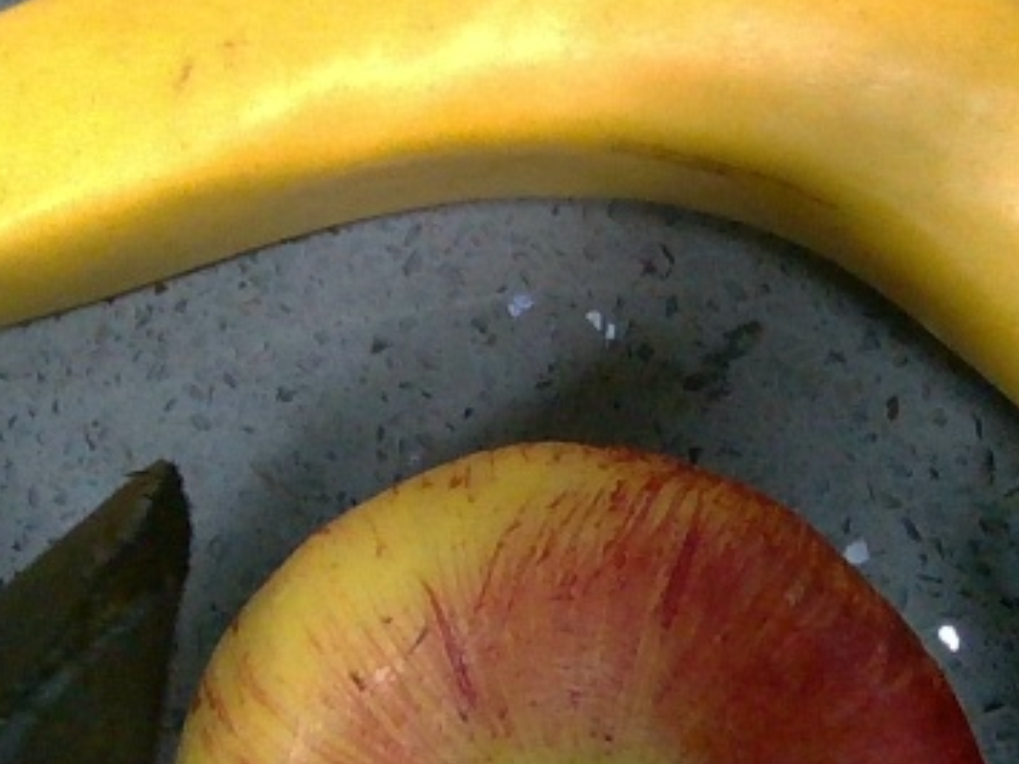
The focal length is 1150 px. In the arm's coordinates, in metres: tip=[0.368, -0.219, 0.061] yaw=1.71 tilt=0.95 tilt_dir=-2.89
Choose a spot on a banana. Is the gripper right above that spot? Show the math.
Banana: at (785, 58)
Spot straight below the gripper: (613, 482)
Offset right in the picture ~ 0.019 m
Offset up in the picture ~ 0.044 m
Picture right, in the arm's axes = (cos(yaw), sin(yaw)) = (cos(1.71), sin(1.71)) = (-0.139, 0.990)
Picture up, in the arm's axes = (-sin(yaw), cos(yaw)) = (-0.990, -0.139)
Move = offset right * picture right + offset up * picture up = 0.019 * (-0.139, 0.990) + 0.044 * (-0.990, -0.139) = (-0.046, 0.013) m
Goal = tip + move = (0.368, -0.219) + (-0.046, 0.013) = (0.322, -0.206) m
Distance to move = sqrt((-0.046)**2 + 0.013**2) = 0.048 m
Lined up (within 0.02 m)? 0.048 >= 0.02, so no
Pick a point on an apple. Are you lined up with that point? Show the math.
Apple: at (566, 676)
Spot straight below the gripper: (613, 482)
Offset right in the picture ~ -0.002 m
Offset up in the picture ~ -0.018 m
Picture right, in the arm's axes = (cos(yaw), sin(yaw)) = (cos(1.71), sin(1.71)) = (-0.139, 0.990)
Picture up, in the arm's axes = (-sin(yaw), cos(yaw)) = (-0.990, -0.139)
Move = offset right * picture right + offset up * picture up = -0.002 * (-0.139, 0.990) + (-0.018) * (-0.990, -0.139) = (0.018, 0.001) m
Goal = tip + move = (0.368, -0.219) + (0.018, 0.001) = (0.386, -0.218) m
Distance to move = sqrt(0.018**2 + 0.001**2) = 0.018 m
Lined up (within 0.02 m)? 0.018 < 0.02, so yes
